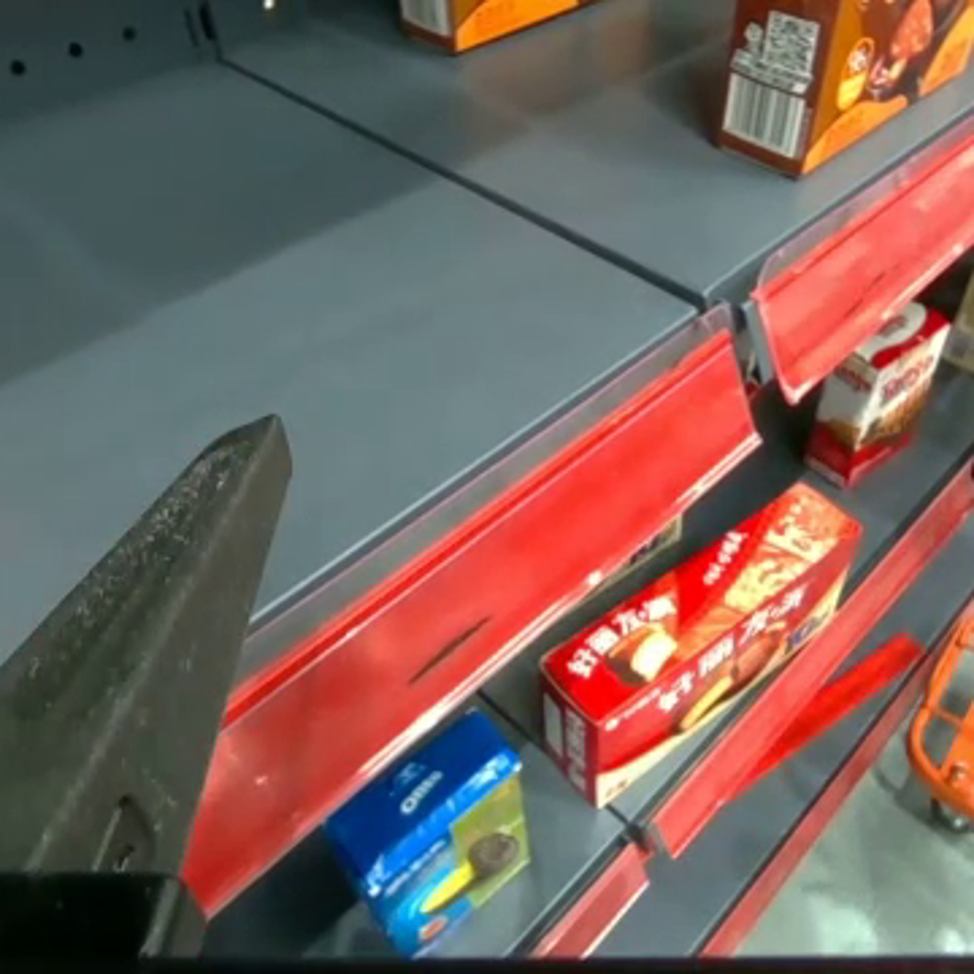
**Question:** Give an estimate of the overall length of the red box at 661,664. Report lengths in mm. Roughly is fine. Number only.
**Answer:** 256

**Question:** Range to the grey shelf board at 558,117? Report lengths in mm. Roughly is fine. Number only.
**Answer:** 347

